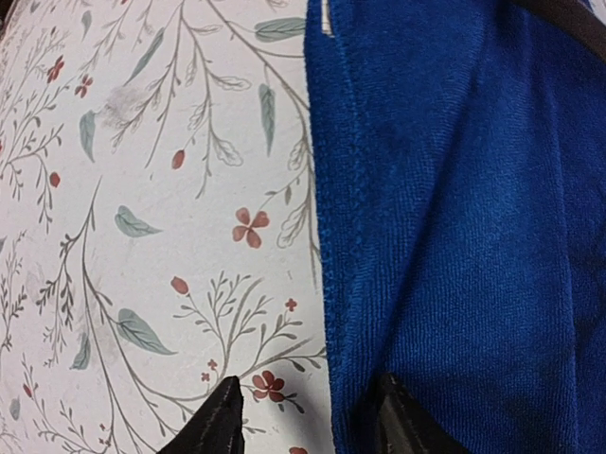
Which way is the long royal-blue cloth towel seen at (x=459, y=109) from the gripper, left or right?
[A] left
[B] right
B
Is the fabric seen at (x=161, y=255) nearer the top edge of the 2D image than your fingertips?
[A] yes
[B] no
A
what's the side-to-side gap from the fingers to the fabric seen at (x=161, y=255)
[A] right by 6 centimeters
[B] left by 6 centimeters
B
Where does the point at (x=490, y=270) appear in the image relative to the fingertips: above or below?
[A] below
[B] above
B
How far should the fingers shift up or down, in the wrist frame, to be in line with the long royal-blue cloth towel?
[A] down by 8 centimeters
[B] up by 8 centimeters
B
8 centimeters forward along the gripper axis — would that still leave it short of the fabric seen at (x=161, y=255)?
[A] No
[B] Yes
A
